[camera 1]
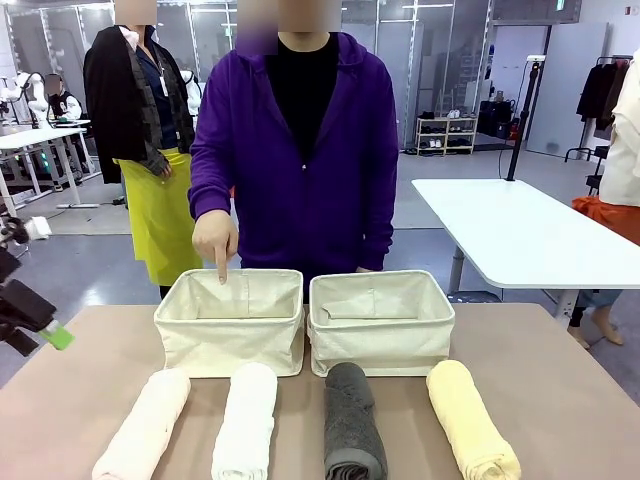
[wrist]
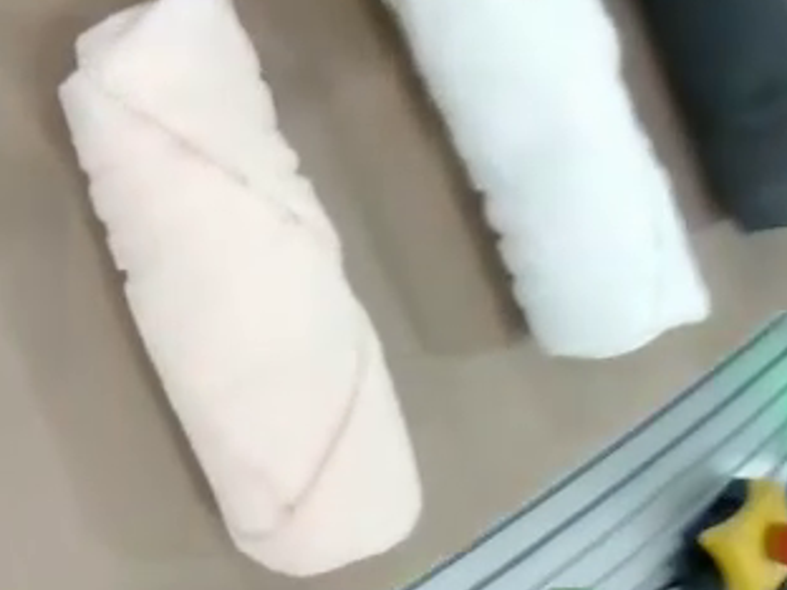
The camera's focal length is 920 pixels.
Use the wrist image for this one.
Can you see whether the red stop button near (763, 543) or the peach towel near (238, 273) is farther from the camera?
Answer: red stop button
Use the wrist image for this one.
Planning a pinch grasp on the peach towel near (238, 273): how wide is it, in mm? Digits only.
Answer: 80
